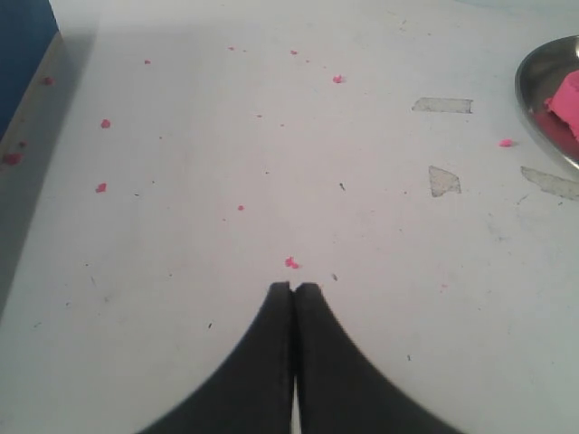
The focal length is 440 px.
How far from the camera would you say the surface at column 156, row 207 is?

28.7 centimeters.

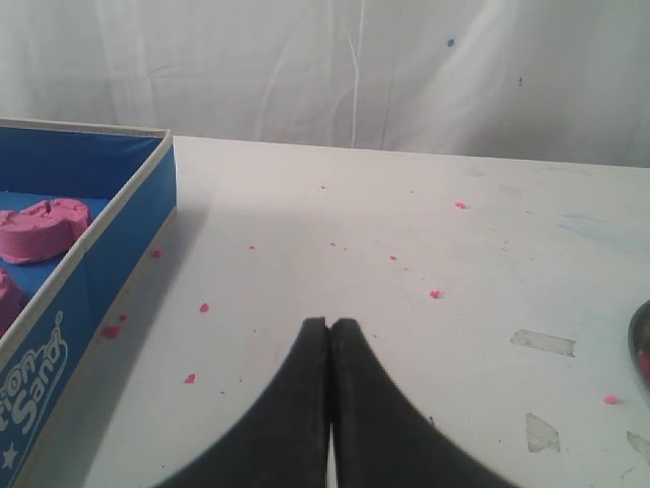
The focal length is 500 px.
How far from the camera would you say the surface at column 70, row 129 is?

47.7 centimeters.

